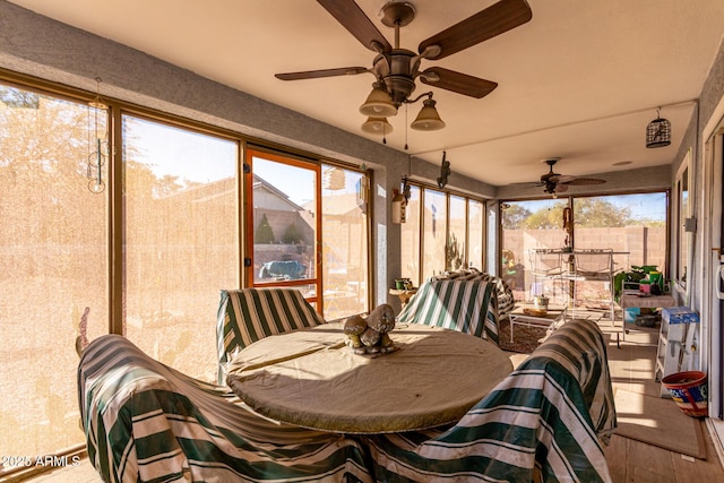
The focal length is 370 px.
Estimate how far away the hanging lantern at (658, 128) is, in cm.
311.9
